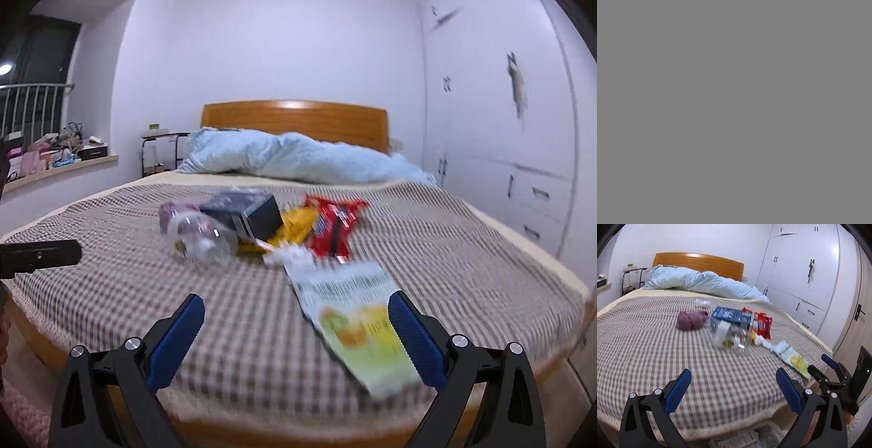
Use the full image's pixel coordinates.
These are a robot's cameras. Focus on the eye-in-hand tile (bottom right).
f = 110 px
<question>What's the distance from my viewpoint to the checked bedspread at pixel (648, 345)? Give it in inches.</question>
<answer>7.9 inches</answer>
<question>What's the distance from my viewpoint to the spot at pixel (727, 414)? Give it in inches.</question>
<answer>5.8 inches</answer>
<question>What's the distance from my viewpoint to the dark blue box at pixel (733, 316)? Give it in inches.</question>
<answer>12.8 inches</answer>
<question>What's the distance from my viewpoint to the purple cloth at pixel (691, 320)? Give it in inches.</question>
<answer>11.9 inches</answer>
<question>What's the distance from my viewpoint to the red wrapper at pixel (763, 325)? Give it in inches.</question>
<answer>16.4 inches</answer>
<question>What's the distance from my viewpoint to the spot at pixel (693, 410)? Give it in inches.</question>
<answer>5.2 inches</answer>
